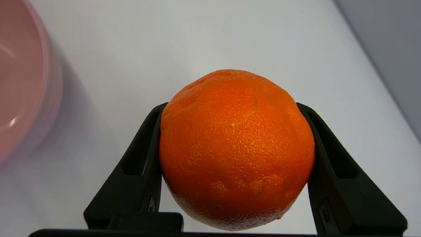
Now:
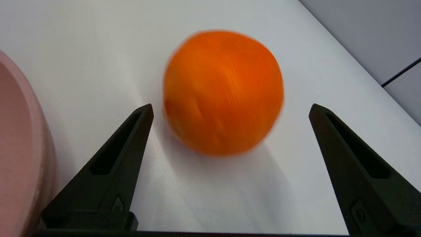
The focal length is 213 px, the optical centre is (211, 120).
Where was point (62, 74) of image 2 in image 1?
out of view
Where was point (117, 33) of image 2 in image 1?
out of view
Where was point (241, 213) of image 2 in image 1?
[179, 78]
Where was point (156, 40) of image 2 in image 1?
out of view
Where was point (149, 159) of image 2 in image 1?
[114, 47]
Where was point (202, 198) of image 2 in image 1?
[153, 70]
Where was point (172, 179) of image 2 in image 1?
[131, 59]
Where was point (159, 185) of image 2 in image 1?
[123, 63]
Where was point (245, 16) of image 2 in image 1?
out of view
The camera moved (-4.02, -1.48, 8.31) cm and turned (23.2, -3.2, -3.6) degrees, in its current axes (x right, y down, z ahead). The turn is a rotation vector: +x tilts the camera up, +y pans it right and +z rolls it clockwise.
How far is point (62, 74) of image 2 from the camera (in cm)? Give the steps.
In image 1: out of view, so can't triangulate
Depth ≈ 17.0 cm
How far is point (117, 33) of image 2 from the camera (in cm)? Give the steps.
In image 1: out of view, so can't triangulate
Depth ≈ 21.1 cm
